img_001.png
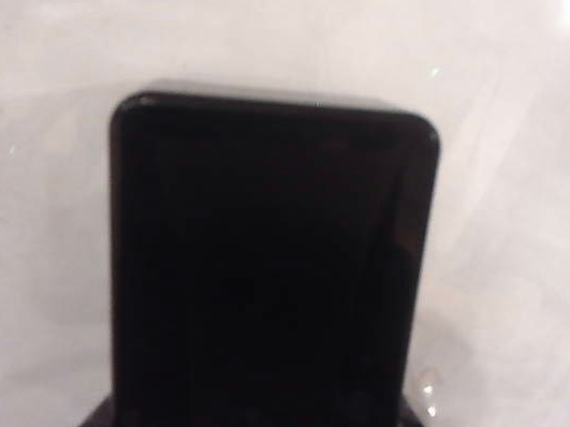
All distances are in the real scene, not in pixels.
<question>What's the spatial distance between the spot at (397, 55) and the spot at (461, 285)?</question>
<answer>0.048 m</answer>
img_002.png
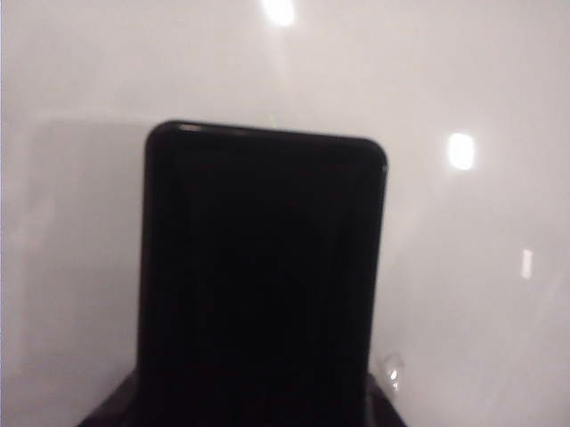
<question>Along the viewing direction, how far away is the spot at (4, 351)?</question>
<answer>0.105 m</answer>
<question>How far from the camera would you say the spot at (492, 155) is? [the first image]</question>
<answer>0.090 m</answer>
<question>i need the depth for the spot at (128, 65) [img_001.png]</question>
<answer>0.082 m</answer>
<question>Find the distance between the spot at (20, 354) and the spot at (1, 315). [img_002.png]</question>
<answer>0.012 m</answer>
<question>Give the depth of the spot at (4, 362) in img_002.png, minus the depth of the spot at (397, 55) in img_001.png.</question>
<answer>0.022 m</answer>
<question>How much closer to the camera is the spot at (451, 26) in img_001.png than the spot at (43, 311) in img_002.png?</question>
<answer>0.023 m</answer>
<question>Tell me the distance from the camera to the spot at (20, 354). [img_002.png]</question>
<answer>0.106 m</answer>
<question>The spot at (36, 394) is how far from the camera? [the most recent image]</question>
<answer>0.109 m</answer>
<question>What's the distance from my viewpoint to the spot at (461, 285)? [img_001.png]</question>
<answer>0.099 m</answer>
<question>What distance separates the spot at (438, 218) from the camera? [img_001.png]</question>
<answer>0.093 m</answer>
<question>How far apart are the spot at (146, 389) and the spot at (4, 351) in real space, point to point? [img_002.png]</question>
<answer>0.049 m</answer>
